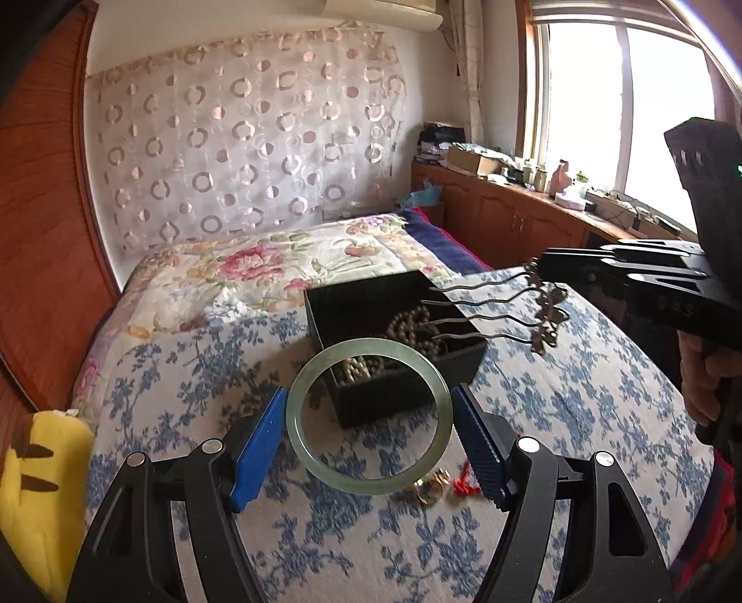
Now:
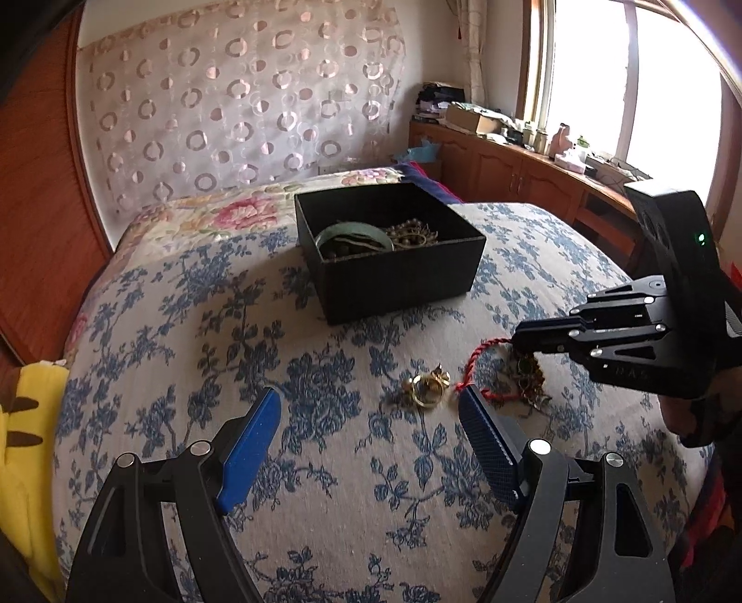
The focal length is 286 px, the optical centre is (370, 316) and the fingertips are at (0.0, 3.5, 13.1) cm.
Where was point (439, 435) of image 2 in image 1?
[438, 526]
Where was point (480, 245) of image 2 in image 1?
[481, 351]
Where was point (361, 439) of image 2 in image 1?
[373, 531]
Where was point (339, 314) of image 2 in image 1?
[351, 420]
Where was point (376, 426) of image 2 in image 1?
[386, 520]
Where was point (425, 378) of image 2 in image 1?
[428, 479]
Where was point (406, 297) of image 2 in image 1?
[412, 399]
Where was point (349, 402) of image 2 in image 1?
[362, 500]
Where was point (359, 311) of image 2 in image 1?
[369, 414]
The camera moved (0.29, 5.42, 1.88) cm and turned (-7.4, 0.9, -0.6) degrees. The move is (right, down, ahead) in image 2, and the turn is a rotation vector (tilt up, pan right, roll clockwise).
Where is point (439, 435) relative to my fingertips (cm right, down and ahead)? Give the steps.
In image 1: (438, 526)
Lens distortion: too large to triangulate
Depth ≈ 15.1 cm
Right of the camera ≈ 4.0 cm
Down from the camera ≈ 6.9 cm
Offset = (right, down, depth) - fingertips = (4.0, 6.9, 15.1) - (0.0, 3.5, 13.1) = (4.0, 3.4, 2.0) cm
Would closing now pinch that exact spot? no
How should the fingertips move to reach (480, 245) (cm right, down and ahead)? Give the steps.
In image 1: (481, 351)
Lens distortion: too large to triangulate
Depth ≈ 20.3 cm
Right of the camera ≈ 8.4 cm
Down from the camera ≈ -5.4 cm
Offset = (right, down, depth) - fingertips = (8.4, -5.4, 20.3) - (0.0, 3.5, 13.1) = (8.4, -8.9, 7.2) cm
Would closing now pinch that exact spot? no
